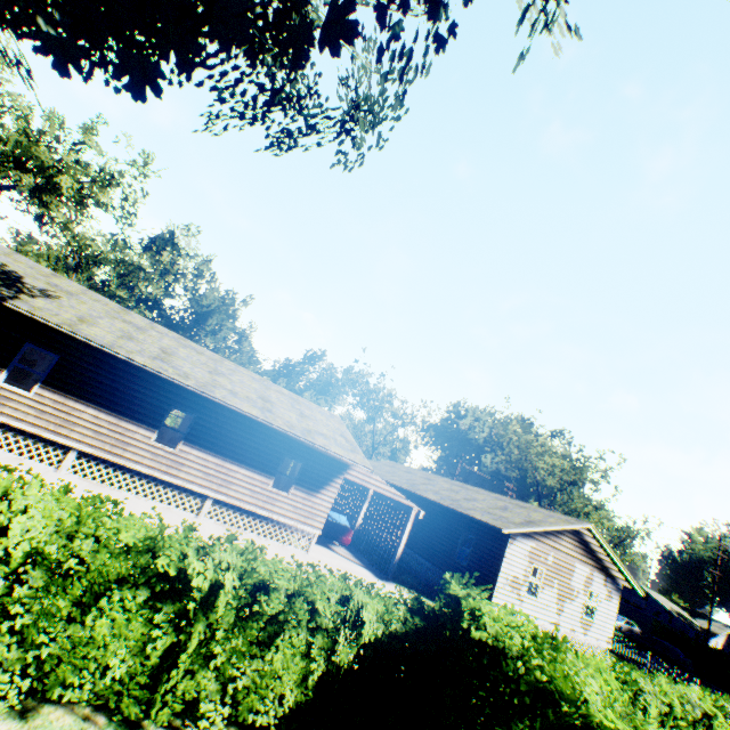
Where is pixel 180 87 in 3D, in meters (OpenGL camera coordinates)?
(-5.46, 8.24, -10.83)

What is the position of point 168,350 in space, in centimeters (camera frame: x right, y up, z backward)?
(-851, 62, -1579)

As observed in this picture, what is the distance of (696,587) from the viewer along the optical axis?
74.4 metres

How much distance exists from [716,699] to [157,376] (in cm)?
2145

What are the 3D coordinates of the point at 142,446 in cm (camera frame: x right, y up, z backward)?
(-841, -308, -1377)

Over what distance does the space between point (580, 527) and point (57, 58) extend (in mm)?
26496

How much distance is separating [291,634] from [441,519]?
18.8 m

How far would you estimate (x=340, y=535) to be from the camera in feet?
66.9

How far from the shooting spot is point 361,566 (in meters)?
18.5

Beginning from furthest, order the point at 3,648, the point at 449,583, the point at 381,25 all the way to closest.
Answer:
the point at 449,583
the point at 381,25
the point at 3,648

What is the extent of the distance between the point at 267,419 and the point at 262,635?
9.81m

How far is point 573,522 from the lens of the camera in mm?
19859

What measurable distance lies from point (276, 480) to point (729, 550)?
85.6 metres

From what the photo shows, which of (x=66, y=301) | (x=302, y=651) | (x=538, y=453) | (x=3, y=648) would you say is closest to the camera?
(x=3, y=648)

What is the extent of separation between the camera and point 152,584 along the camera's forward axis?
480 centimetres

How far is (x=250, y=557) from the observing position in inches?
221

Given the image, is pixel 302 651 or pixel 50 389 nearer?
pixel 302 651

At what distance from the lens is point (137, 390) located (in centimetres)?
1384

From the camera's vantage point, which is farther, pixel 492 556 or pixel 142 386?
pixel 492 556

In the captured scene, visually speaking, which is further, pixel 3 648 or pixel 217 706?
pixel 217 706

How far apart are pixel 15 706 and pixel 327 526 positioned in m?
16.7

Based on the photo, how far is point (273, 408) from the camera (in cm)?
1656

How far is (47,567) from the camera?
4418 millimetres
